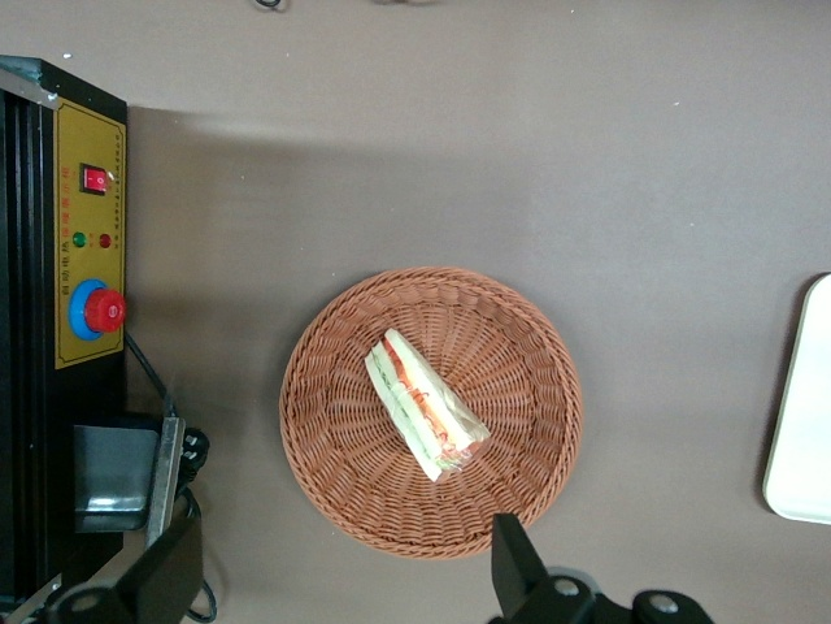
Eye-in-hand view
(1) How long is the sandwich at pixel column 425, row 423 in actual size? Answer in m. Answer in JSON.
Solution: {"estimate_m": 0.145}
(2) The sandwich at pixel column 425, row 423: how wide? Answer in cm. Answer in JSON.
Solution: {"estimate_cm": 5.6}
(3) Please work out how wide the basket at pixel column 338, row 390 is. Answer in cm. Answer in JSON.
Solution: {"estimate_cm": 29.3}
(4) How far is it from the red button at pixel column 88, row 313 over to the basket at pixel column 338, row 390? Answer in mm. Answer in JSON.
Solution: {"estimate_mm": 245}
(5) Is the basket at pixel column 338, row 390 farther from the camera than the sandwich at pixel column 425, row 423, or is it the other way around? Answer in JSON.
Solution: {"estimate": "basket"}
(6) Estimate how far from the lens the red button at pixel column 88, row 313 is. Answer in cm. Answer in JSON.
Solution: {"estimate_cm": 46.7}
